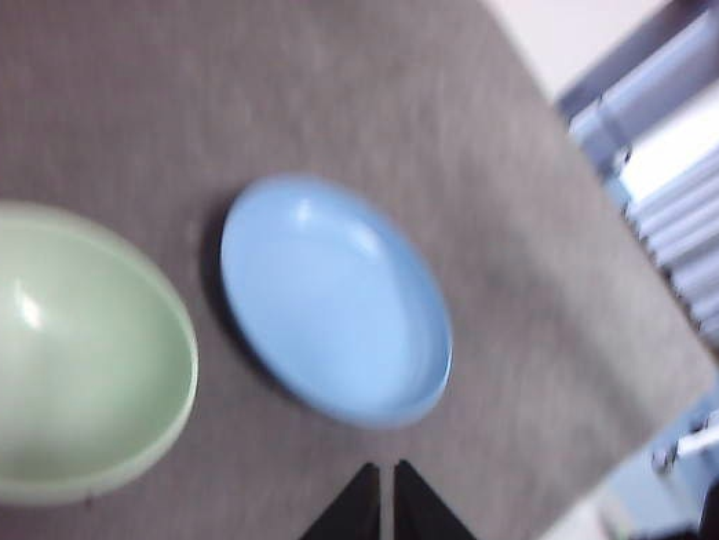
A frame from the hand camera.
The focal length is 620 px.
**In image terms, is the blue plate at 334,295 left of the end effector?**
Yes

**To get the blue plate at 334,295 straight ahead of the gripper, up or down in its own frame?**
Down

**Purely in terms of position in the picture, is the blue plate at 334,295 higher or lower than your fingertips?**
Higher

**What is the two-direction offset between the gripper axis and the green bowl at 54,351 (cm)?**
Left by 16.9 cm, then down by 4.9 cm

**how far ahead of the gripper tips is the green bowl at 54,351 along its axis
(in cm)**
About 18.7 cm

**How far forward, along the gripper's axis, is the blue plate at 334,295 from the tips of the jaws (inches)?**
About 13.6 in

